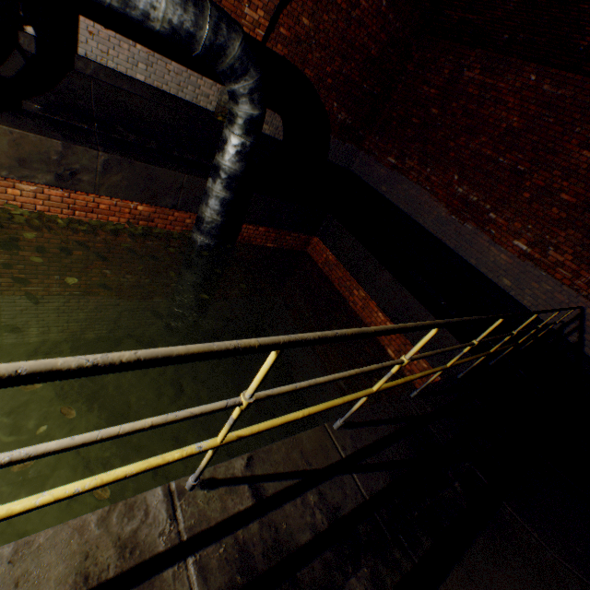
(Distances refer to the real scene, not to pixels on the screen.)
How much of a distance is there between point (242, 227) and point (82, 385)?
4861 mm

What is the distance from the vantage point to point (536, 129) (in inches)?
239

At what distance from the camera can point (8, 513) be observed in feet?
3.14

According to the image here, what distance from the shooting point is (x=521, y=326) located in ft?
11.7

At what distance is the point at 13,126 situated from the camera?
3775 millimetres

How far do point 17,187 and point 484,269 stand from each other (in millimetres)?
8749

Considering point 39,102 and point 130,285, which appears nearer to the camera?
point 39,102

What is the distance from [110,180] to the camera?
463 centimetres

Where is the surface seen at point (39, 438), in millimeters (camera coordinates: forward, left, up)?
(5570, 4831, -2707)

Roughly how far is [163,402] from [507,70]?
10.8 meters

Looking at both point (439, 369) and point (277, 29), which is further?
point (277, 29)

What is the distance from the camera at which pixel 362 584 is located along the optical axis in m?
1.65

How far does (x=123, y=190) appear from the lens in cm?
482

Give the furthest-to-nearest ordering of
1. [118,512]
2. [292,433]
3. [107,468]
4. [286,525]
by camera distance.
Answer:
[292,433], [107,468], [286,525], [118,512]

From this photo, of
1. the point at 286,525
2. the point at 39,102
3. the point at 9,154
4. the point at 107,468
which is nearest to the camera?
the point at 286,525

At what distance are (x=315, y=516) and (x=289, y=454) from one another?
399 mm

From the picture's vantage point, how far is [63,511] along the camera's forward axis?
499 cm

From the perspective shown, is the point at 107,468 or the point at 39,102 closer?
the point at 39,102

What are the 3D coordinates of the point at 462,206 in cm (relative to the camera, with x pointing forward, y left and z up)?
(716, -406, 214)

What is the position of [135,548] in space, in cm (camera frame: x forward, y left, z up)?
(143, 77, -123)

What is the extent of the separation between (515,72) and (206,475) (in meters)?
9.14

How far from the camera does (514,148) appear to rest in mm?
6352

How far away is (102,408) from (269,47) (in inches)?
338
